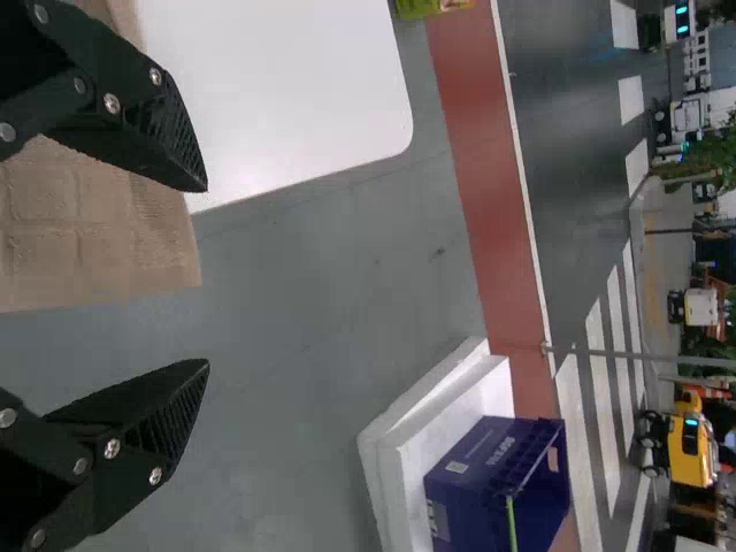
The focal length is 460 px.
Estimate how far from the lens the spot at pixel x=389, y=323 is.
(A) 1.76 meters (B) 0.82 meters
(A) 1.76 meters
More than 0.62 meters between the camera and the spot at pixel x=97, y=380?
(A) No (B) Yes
(B) Yes
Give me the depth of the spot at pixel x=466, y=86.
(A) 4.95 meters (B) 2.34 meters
(B) 2.34 meters
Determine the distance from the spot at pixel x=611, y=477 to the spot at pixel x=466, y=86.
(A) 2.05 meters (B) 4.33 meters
(B) 4.33 meters
